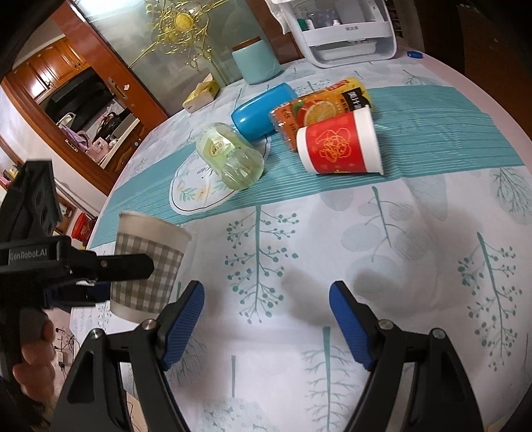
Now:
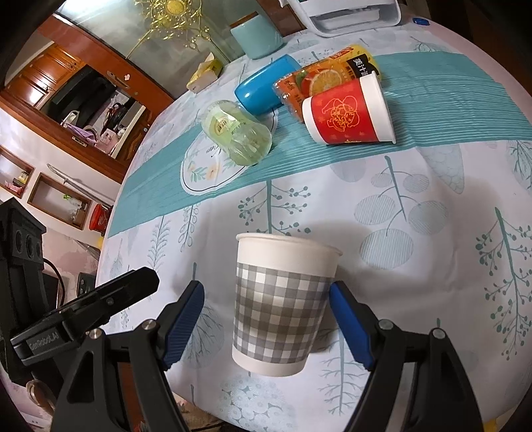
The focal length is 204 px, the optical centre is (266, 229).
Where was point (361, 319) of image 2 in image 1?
on the gripper
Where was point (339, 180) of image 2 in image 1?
[327, 209]
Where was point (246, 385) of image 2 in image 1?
[229, 406]
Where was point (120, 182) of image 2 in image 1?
[106, 193]
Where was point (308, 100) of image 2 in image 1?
[303, 129]
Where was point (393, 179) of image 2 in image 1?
[379, 208]
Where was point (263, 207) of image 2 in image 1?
[251, 231]
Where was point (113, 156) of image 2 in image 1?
[102, 166]
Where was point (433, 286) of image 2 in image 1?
[417, 308]
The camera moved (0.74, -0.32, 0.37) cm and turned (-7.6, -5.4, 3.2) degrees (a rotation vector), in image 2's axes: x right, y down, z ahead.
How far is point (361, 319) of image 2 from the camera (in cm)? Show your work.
In image 1: it moves with the camera, so can't triangulate
Estimated depth ≈ 7.8 cm
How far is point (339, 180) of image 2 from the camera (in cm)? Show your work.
In image 1: (327, 209)
Lens distortion: small
Without the rotation = (327, 209) rotated by (7.6, 5.4, -3.2) degrees = (348, 176)
Parallax in x = 348 − 339 = 9 px, too small to triangulate
Estimated depth ≈ 17.8 cm
